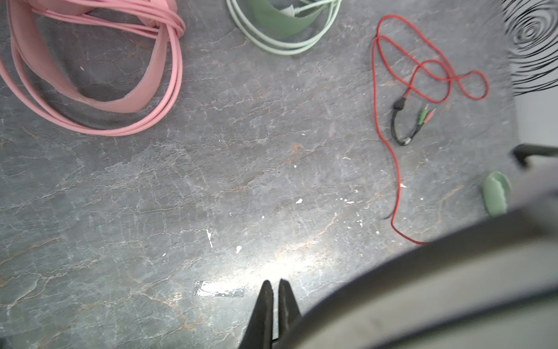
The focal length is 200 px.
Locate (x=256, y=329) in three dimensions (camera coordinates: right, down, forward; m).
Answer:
(-0.007, 0.048, 0.065)

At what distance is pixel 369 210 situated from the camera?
1.183 ft

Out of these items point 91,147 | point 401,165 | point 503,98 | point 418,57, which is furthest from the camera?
point 503,98

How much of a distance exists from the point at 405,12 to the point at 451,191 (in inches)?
14.61

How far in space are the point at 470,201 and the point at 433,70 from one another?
0.286m

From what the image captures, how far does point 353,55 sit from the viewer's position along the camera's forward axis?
1.203 ft

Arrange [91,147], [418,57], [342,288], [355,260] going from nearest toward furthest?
1. [342,288]
2. [91,147]
3. [355,260]
4. [418,57]

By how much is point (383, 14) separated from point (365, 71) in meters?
0.126

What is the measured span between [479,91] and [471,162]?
168 mm

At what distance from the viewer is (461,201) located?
432 mm

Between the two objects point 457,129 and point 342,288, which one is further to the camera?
point 457,129

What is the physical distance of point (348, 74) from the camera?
0.361 m

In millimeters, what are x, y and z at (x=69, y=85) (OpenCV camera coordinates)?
(-240, -100, 226)

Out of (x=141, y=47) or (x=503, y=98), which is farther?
(x=503, y=98)

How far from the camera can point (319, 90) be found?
0.342m

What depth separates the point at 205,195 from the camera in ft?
0.918

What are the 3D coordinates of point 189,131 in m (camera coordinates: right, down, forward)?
(-0.124, -0.061, 0.278)

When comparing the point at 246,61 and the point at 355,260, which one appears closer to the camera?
the point at 246,61

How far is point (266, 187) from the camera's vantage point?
30.6 centimetres

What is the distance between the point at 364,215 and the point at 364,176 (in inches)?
2.63

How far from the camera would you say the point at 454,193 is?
1.401ft

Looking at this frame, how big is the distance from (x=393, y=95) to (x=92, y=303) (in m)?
0.565

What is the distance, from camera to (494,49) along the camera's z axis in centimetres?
49.7
